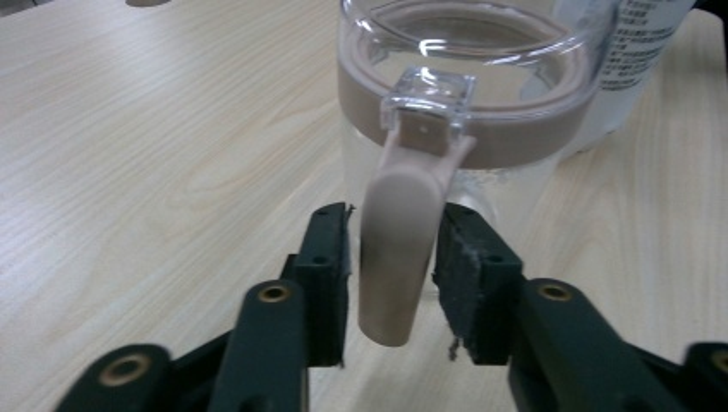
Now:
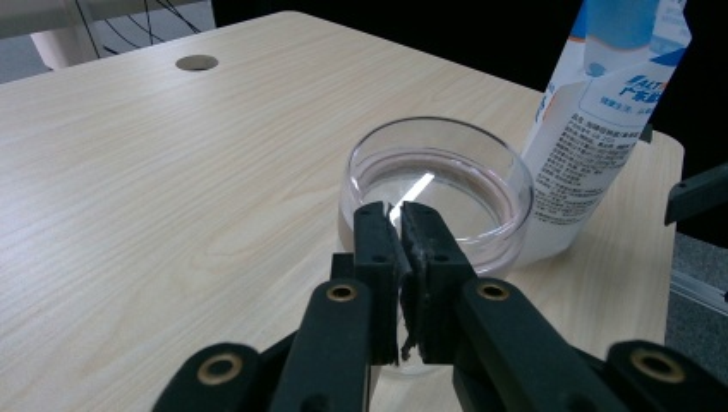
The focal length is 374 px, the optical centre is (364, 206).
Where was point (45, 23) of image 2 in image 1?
out of view
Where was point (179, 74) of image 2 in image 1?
[131, 12]
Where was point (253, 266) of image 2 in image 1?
[244, 198]
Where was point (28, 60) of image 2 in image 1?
out of view
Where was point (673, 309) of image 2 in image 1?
hidden
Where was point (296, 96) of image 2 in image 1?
[269, 19]
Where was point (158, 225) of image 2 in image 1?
[126, 168]
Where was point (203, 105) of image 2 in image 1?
[163, 39]
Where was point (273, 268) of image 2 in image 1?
[268, 197]
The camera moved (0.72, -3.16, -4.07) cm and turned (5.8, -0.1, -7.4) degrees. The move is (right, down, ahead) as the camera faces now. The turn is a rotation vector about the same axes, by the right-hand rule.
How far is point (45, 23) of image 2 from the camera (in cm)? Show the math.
In image 1: out of view, so can't triangulate
Depth ≈ 116.4 cm
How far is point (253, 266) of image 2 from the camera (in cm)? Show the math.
In image 1: (244, 198)
Lens distortion: small
Without the rotation = (244, 198) rotated by (-5.8, 0.1, 7.4) degrees = (244, 220)
Parallax in y = 220 − 266 = -46 px
Pixels from centre = 220 − 206 = 14 px
Depth = (focal length × move down − pixels from centre × move ahead) / parallax = (374 × (-3.16) − 14 × (-4.07)) / (-46) = (-1181.84 − (-56.98)) / (-46) = -1124.86 / (-46) = 24.5 cm
